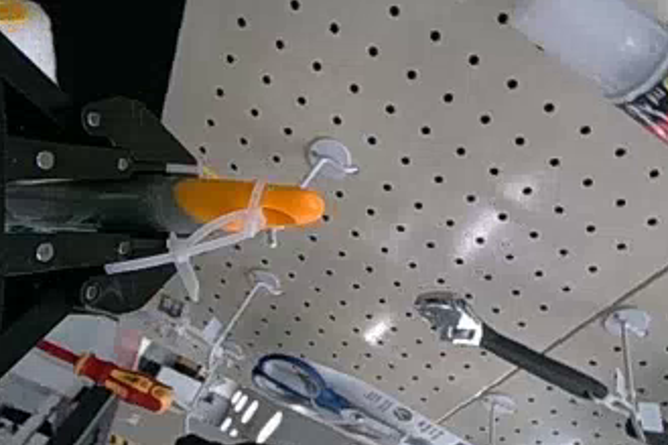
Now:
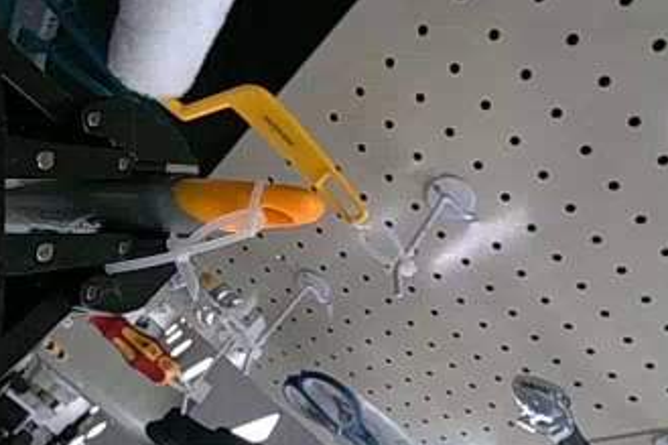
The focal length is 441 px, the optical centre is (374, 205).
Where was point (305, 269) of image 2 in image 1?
[251, 268]
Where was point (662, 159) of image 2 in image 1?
[474, 60]
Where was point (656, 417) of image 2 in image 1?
[595, 300]
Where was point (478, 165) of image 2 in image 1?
[338, 121]
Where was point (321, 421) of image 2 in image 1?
[296, 400]
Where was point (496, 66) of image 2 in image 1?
[309, 30]
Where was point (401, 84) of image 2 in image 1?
[246, 73]
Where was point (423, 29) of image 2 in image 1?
[243, 21]
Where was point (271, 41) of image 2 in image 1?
[143, 77]
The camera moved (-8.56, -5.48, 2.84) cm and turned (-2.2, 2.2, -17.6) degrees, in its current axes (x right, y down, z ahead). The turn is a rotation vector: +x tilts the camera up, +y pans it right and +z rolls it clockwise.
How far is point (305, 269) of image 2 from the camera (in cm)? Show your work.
Same point in image 1: (251, 268)
Lens distortion: small
Corrected for the turn = (251, 268) rotated by (2.2, -2.2, 17.6) degrees = (222, 209)
Disparity in x = 222 - 305 = -83 px
Pixels from centre = 222 - 374 = -152 px
Depth = (focal length * move right - pixels from centre * move ahead) / disparity = (441 * (-8.56) - (-152) * 2.84) / (-83) = (-3774.96 - (-431.68)) / (-83) = -3343.28 / (-83) = 40.3 cm
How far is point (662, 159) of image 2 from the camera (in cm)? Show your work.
Same point in image 1: (474, 60)
Lens distortion: small
Corrected for the turn = (474, 60) rotated by (2.2, -2.2, 17.6) degrees = (499, 78)
Disparity in x = 499 - 662 = -163 px
Pixels from centre = 499 - 374 = 125 px
Depth = (focal length * move right - pixels from centre * move ahead) / disparity = (441 * (-8.56) - 125 * 2.84) / (-163) = (-3774.96 - 355) / (-163) = -4129.96 / (-163) = 25.3 cm
